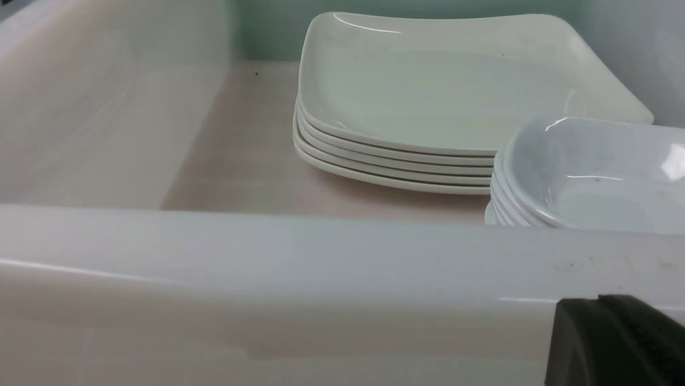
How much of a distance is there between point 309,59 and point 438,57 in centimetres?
11.4

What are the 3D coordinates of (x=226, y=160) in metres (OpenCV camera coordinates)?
(-0.082, -0.023, 0.447)

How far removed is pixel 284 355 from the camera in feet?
0.46

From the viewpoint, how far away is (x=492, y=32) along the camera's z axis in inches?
21.11

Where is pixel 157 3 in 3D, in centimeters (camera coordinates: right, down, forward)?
(-11.6, -12.0, 39.7)

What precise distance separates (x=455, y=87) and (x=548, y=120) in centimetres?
16.0

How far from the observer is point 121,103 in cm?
34.7

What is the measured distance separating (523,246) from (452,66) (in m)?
0.39

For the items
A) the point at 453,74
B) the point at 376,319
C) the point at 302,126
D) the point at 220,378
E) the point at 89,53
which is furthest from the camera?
the point at 453,74

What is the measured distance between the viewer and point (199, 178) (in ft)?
1.40

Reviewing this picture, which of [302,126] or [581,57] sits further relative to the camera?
[581,57]

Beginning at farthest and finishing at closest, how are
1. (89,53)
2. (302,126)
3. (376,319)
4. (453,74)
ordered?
(453,74) → (302,126) → (89,53) → (376,319)

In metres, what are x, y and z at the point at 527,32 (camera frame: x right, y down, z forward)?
(0.160, -0.138, 0.533)

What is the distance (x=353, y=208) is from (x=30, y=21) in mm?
208

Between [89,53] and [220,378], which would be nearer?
[220,378]

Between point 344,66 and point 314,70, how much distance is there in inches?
1.34

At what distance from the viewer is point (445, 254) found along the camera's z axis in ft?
0.45

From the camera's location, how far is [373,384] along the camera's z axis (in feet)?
0.48

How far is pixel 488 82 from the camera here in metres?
0.49

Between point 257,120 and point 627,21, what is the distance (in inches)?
11.87

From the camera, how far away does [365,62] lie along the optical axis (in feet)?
1.66

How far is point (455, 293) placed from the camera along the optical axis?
128mm
